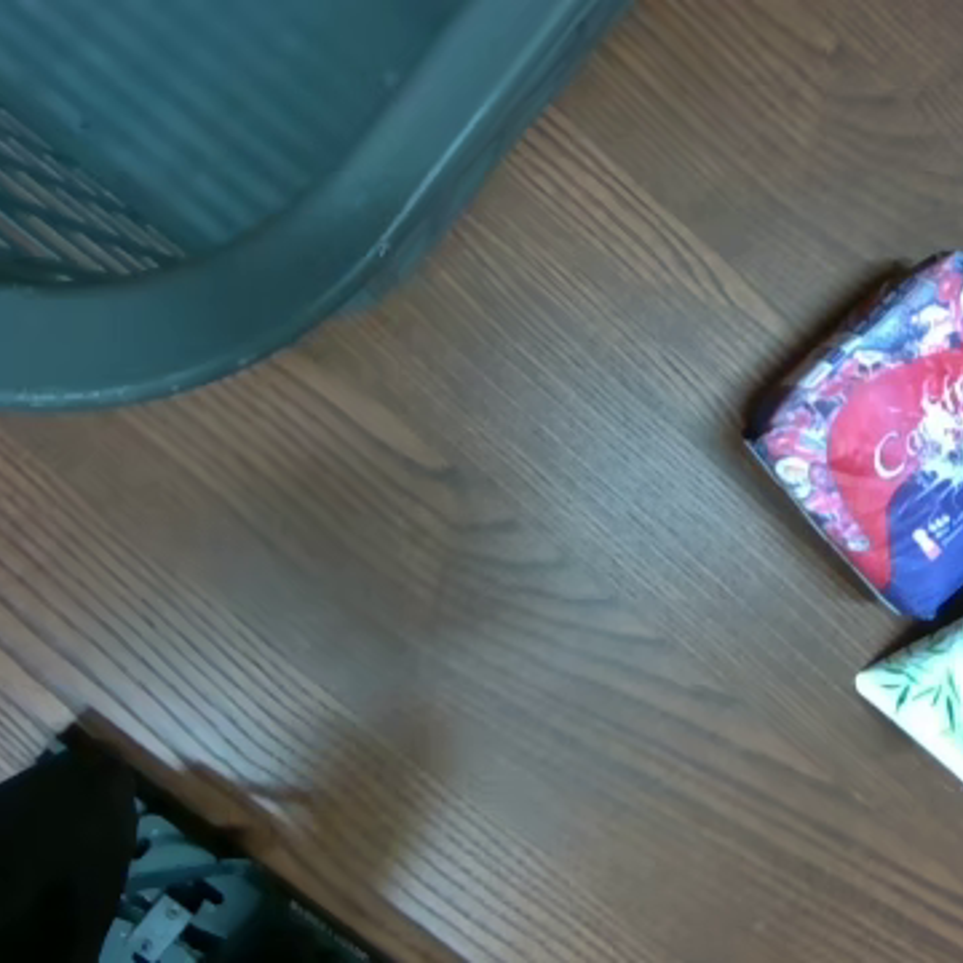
Straight-line range from the fingertips to the tube near (x=953, y=686): 360 mm.
The grey basket near (x=137, y=145) lies to the gripper's left.
The axial distance from the jaws to the grey basket near (x=137, y=145) is 348 mm.
